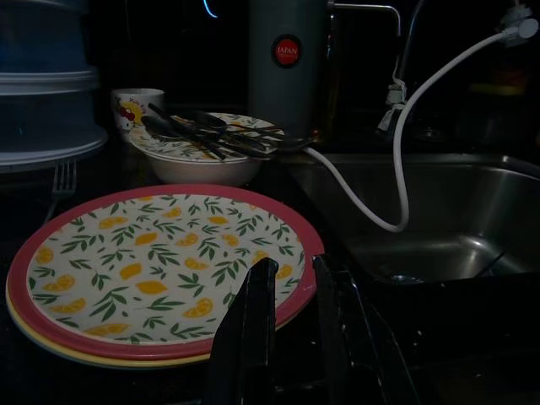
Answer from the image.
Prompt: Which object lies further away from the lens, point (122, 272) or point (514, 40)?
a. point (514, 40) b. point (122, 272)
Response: a. point (514, 40)

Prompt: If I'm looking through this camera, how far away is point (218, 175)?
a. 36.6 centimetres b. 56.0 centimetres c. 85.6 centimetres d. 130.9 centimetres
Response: a. 36.6 centimetres

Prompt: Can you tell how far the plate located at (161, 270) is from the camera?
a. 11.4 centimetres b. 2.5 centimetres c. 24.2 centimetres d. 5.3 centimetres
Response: c. 24.2 centimetres

